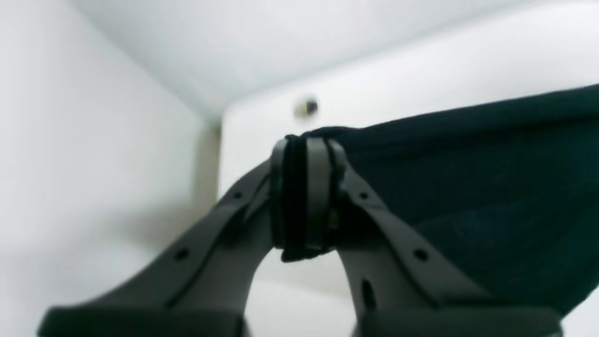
What's the z-distance of the point at (76, 152) from the camera? Report lengths in meters.
approx. 0.427 meters

What's the z-distance of the point at (218, 27) from the camera? Report lengths in meters.
approx. 0.502 meters

What's the z-distance of the point at (111, 132) from the camera? Report lengths in meters.
approx. 0.480 meters

What's the z-distance of the point at (89, 101) from the camera? Report lengths in meters.
approx. 0.449 meters

What's the z-distance of the point at (36, 203) from the camera? Report lengths in meters.
approx. 0.370 meters

